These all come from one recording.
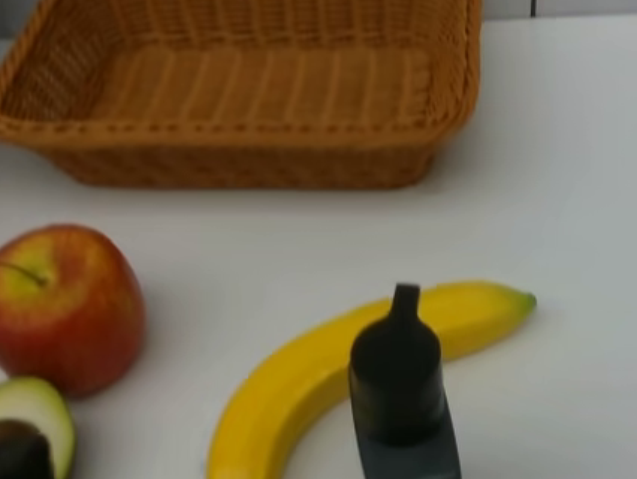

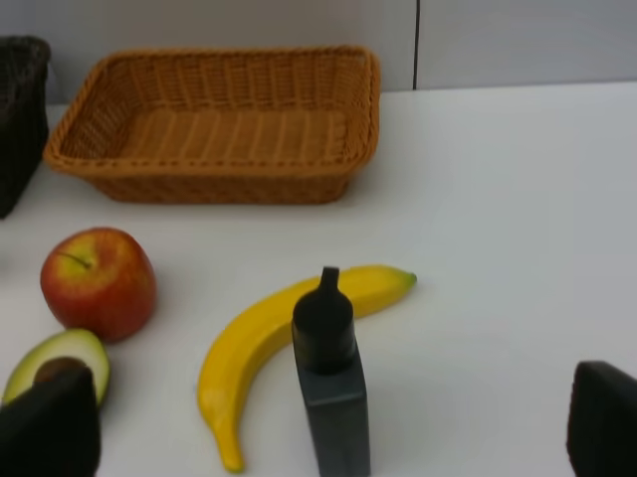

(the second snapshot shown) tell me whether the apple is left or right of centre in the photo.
Left

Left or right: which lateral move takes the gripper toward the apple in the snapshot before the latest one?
Left

